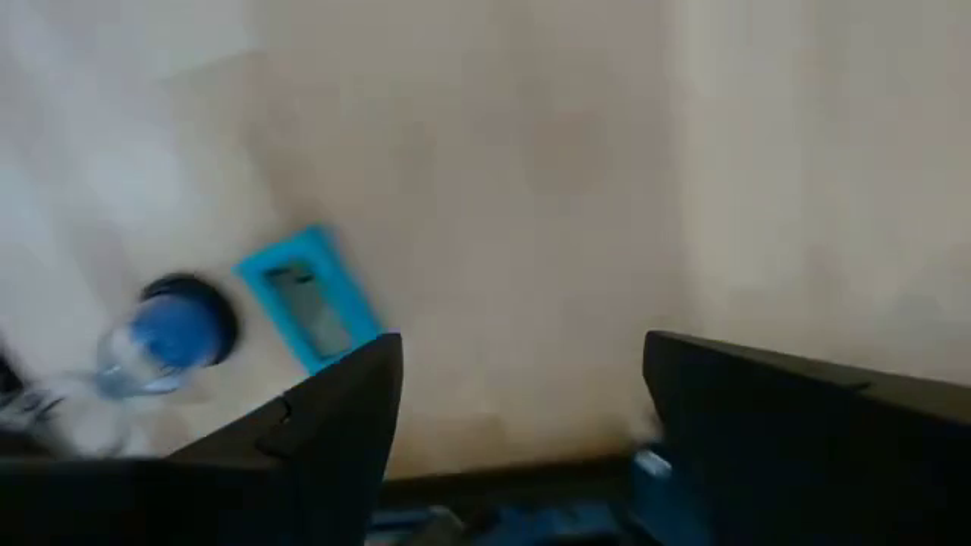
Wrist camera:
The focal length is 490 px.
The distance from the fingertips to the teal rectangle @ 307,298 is 0.123 m.
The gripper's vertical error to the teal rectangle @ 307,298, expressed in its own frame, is 0.024 m down.
